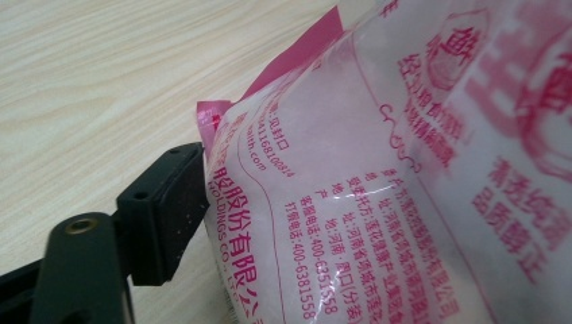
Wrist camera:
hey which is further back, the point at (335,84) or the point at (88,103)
point at (88,103)

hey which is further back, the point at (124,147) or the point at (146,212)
point at (124,147)

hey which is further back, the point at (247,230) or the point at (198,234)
point at (198,234)

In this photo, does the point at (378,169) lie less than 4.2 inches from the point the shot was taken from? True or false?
True.

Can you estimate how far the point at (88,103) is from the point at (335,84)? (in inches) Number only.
6.1

